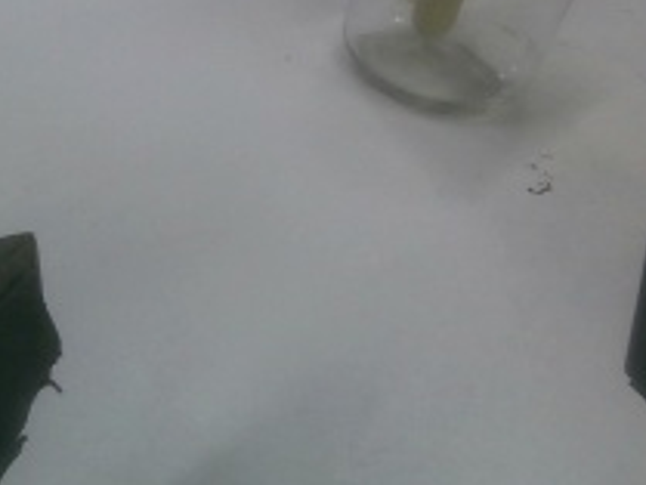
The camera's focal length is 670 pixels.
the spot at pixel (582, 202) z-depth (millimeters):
262
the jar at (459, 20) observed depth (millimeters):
251
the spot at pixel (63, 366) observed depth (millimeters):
164
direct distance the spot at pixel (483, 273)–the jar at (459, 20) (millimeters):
97
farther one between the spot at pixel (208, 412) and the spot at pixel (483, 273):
spot at pixel (483, 273)
